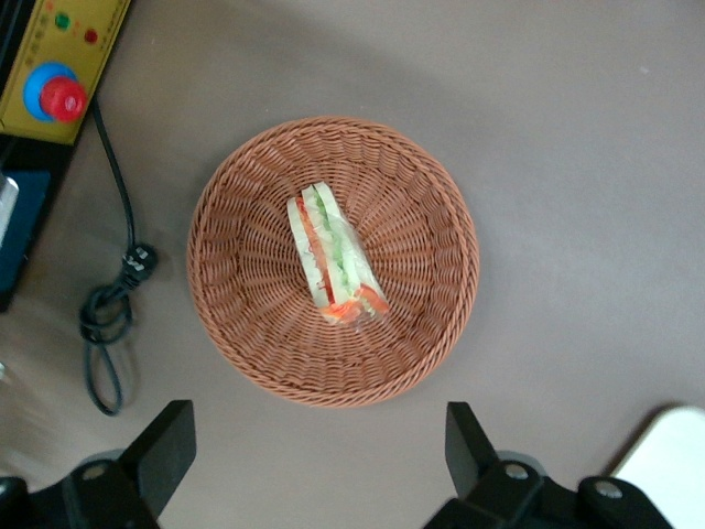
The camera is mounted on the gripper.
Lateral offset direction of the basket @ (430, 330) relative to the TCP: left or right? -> Right.
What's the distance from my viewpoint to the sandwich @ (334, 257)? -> Approximately 37.2cm.
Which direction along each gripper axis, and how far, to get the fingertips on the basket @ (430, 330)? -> Right 9.1cm, then down 5.5cm, then forward 27.1cm.
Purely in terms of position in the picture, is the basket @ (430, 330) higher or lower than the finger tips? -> Higher.
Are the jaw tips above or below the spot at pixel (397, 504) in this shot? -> Above.
